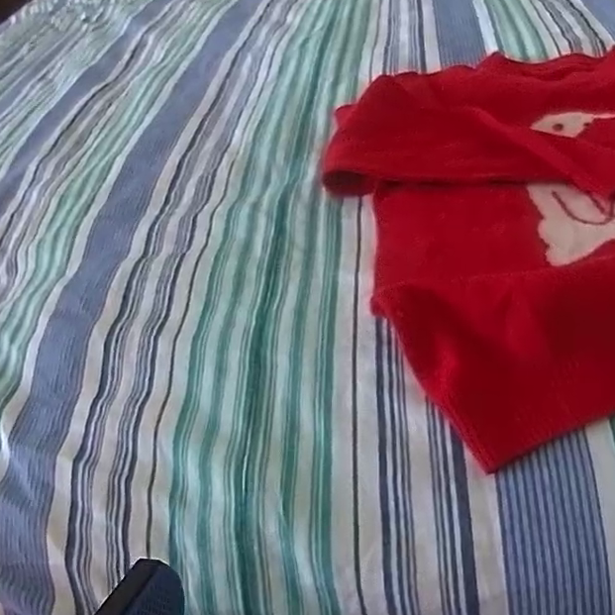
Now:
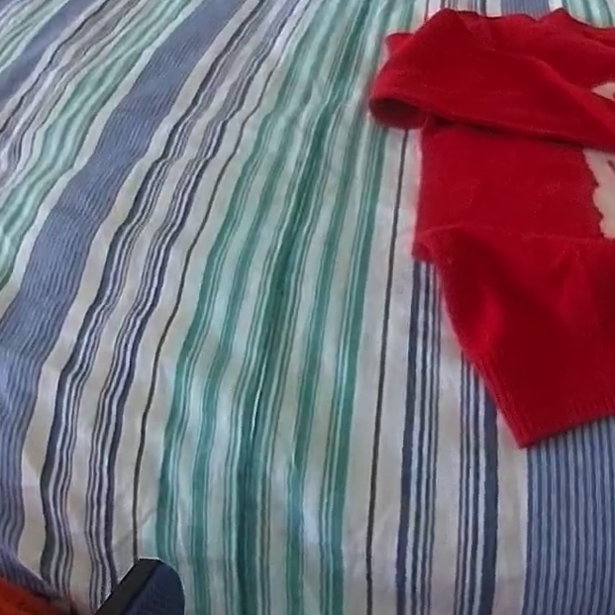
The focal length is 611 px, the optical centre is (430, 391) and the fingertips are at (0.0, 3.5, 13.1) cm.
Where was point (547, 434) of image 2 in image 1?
[512, 458]
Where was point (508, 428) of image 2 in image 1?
[475, 458]
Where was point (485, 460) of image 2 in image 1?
[456, 490]
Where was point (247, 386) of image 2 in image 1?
[236, 453]
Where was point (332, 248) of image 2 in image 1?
[301, 318]
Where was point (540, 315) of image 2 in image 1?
[491, 350]
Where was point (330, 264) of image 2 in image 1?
[300, 334]
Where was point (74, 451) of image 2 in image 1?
[92, 528]
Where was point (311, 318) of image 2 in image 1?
[288, 384]
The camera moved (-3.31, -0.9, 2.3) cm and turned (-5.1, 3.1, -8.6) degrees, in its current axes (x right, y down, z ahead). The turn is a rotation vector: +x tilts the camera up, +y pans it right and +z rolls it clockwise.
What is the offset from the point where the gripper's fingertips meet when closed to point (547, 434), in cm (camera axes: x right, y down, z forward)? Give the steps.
Same point in image 1: (512, 458)
Lens distortion: small
Without the rotation = (512, 458) rotated by (5.1, -3.1, 8.6) degrees = (471, 412)
Shift in x = 471 - 547 = -76 px
Pixels from centre = 471 - 430 = 41 px
Depth = (focal length · move right - pixels from centre · move ahead) / shift = (611 · (-3.31) - 41 · 2.3) / (-76) = (-2022.41 - 94.3) / (-76) = -2116.71 / (-76) = 27.9 cm
Right of the camera = (x - centre x) · depth / focal length = (547 - 430) · 27.9 / 611 = 5.3 cm
Down from the camera = (y - centre y) · depth / focal length = (434 - 391) · 27.9 / 611 = 2.0 cm
Offset = (right, down, depth) - fingertips = (5.3, 2.0, 27.9) - (0.0, 3.5, 13.1) = (5.3, -1.5, 14.8) cm
Between the fingers? no
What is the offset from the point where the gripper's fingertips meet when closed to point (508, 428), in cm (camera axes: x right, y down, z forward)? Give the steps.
Same point in image 1: (475, 458)
Lens distortion: small
Without the rotation = (475, 458) rotated by (5.1, -3.1, 8.6) degrees = (435, 407)
Shift in x = 435 - 508 = -73 px
Pixels from centre = 435 - 430 = 5 px
Depth = (focal length · move right - pixels from centre · move ahead) / shift = (611 · (-3.31) - 5 · 2.3) / (-73) = (-2022.41 - 11.5) / (-73) = -2033.91 / (-73) = 27.9 cm
Right of the camera = (x - centre x) · depth / focal length = (508 - 430) · 27.9 / 611 = 3.6 cm
Down from the camera = (y - centre y) · depth / focal length = (428 - 391) · 27.9 / 611 = 1.7 cm
Offset = (right, down, depth) - fingertips = (3.6, 1.7, 27.9) - (0.0, 3.5, 13.1) = (3.6, -1.8, 14.8) cm
Between the fingers? no
